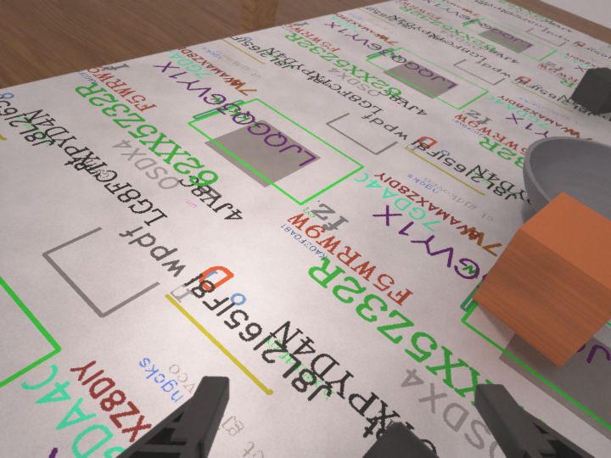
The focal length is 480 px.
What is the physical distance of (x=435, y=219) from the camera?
0.871ft

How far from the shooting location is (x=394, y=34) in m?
0.47

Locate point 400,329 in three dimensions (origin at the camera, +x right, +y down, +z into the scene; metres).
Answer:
(0.041, 0.043, 0.205)

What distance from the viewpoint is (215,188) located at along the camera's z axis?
0.25 meters

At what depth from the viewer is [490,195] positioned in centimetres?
29.4

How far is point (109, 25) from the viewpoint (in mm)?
2147

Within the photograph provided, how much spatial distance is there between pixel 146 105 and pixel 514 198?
0.761 ft

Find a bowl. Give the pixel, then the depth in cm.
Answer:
(568,172), 30.9 cm

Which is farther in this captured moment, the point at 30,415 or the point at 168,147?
the point at 168,147

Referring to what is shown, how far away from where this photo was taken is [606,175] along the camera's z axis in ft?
1.01

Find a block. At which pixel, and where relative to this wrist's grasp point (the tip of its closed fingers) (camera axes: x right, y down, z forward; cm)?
[553, 279], offset (8.7, -2.5, 6.1)

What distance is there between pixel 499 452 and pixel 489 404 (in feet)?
0.22

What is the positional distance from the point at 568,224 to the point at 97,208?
20.9 cm

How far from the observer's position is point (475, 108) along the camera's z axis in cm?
37.9

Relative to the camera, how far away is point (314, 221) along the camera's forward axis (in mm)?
244

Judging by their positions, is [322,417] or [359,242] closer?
[322,417]

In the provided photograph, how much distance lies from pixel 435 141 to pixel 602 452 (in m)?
0.21

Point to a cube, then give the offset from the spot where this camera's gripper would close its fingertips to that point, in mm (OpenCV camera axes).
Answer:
[594, 91], offset (236, -164, 282)

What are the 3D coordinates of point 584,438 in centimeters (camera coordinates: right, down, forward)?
(10.6, 8.0, 18.4)

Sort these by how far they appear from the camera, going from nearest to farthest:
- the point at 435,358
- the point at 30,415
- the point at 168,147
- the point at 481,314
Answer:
the point at 30,415 < the point at 435,358 < the point at 481,314 < the point at 168,147
